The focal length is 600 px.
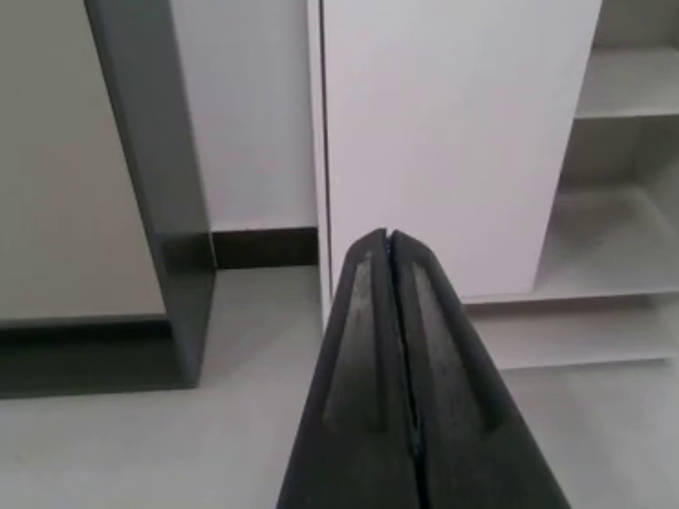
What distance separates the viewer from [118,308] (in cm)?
51.7

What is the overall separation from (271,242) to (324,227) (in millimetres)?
247

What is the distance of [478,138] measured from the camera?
444 mm

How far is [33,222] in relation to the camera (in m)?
0.46

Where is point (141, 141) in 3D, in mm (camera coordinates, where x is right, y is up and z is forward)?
(-150, 84, 450)

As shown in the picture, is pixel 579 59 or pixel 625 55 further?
pixel 625 55

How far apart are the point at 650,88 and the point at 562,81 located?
0.14 meters

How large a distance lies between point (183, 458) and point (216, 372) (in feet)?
0.33

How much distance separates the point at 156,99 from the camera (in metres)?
0.50

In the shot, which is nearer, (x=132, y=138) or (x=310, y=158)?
(x=132, y=138)

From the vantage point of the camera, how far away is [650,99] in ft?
1.61

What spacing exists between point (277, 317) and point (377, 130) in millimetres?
304

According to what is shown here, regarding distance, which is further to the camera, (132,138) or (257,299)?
(257,299)

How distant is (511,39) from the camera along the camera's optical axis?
40.3 cm

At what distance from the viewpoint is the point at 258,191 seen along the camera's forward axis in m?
0.69

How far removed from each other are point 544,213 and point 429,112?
137mm

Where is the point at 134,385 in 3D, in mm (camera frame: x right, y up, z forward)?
(-203, -129, 577)

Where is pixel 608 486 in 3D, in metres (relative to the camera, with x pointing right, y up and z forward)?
(0.238, -0.206, 0.517)

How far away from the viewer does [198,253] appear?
63.2 centimetres

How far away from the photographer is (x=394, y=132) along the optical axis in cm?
43.8

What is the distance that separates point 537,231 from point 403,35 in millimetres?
203
